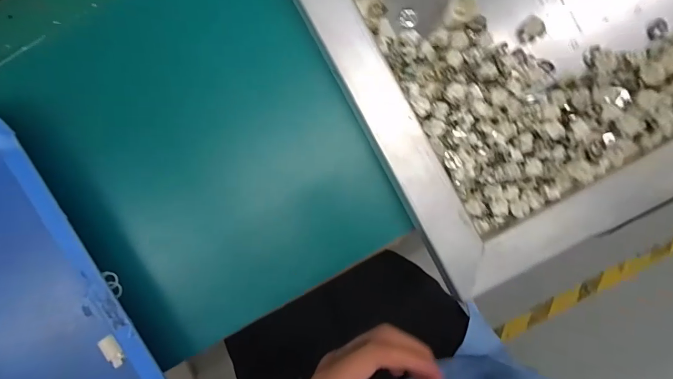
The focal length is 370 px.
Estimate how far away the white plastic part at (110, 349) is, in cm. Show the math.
Edge pixels: (103, 338), (121, 365)
Real size ≈ 2.8 cm
Apparent size = sqrt((121 - 103)^2 + (365 - 338)^2) = 32 px
Distance from the camera = focal length * real size / apparent size = 370 * 2.8 / 32 = 32.4 cm
